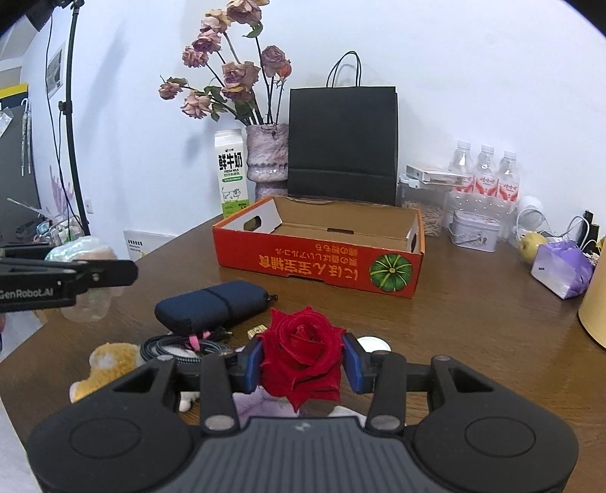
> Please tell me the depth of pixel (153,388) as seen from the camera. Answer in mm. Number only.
66
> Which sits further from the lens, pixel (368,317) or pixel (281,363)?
pixel (368,317)
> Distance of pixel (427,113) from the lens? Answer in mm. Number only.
552
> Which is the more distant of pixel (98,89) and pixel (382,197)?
pixel (98,89)
